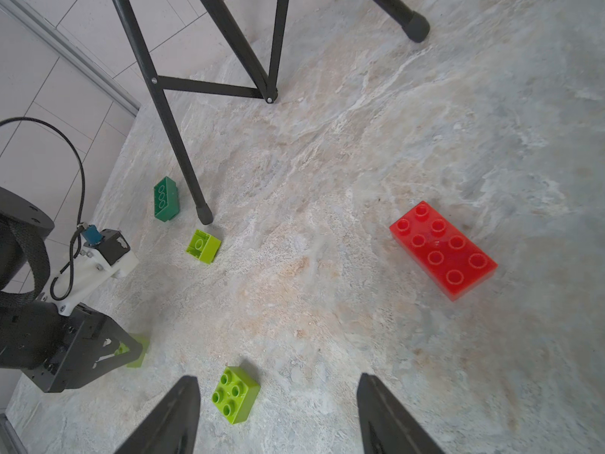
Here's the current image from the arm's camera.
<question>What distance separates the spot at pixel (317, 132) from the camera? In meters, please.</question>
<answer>0.316 meters.</answer>
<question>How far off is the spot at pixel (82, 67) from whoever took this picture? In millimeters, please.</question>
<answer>565 millimeters.</answer>
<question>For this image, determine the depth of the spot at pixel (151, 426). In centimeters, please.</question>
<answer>6.2 centimeters.</answer>
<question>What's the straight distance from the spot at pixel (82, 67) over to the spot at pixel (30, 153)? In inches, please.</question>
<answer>8.7 inches.</answer>
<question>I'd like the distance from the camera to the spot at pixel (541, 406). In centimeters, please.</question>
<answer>15.4 centimeters.</answer>
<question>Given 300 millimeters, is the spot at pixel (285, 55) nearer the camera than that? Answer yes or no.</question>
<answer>No.</answer>
